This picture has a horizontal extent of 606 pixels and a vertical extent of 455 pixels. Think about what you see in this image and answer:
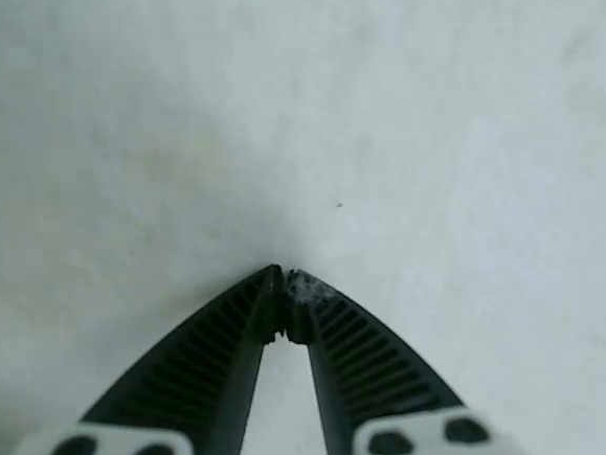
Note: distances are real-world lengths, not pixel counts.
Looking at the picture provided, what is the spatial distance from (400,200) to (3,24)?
0.111 metres

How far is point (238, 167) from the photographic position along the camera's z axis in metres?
0.130

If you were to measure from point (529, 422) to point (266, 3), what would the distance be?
0.174 meters

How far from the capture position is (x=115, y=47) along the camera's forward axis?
0.117m

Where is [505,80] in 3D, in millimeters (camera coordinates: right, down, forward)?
(60, -44, 139)

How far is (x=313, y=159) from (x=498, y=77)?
61mm

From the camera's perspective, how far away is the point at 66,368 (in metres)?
0.134

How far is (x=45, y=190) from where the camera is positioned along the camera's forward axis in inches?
4.79

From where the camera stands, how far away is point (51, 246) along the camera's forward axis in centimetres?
12.5

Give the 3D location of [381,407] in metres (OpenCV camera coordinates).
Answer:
(0.014, 0.033, 0.086)

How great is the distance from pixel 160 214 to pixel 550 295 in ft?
0.438

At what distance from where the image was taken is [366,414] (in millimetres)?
85

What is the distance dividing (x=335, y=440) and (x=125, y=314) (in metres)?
0.074

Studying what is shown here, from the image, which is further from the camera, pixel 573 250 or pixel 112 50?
pixel 573 250

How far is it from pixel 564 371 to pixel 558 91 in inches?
4.11

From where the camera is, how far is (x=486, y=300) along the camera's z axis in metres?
0.159

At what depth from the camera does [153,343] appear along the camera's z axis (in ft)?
0.450

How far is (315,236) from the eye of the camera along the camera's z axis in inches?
5.51

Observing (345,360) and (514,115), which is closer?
(345,360)

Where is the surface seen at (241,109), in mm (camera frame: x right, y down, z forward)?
(-16, -31, 126)
